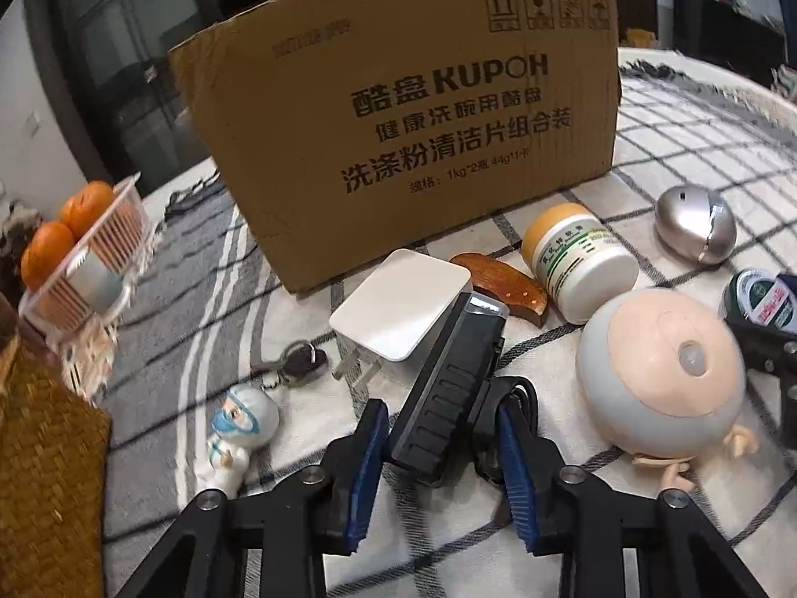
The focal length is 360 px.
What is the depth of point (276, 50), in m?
0.098
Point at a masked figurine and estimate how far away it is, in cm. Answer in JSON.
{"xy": [237, 435], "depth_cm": 12.0}
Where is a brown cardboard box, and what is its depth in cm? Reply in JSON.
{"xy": [399, 117], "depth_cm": 14.1}
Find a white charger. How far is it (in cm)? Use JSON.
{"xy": [405, 308], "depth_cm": 14.5}
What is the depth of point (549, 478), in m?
0.077
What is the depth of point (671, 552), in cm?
4.8
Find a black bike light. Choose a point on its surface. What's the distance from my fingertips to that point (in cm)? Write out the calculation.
Where the fingertips would meet: pixel (440, 411), depth: about 13.1 cm
Black bike light: pixel (445, 377), depth: about 11.5 cm
Forward = object depth - fingertip depth = 11.5 - 13.1 = -1.6 cm
Right of the fingertips: about 0.2 cm
Down from the fingertips: about -1.6 cm
Distance = sqrt(forward^2 + right^2 + down^2) = sqrt((-1.6)^2 + 0.2^2 + (-1.6)^2) = 2.3 cm
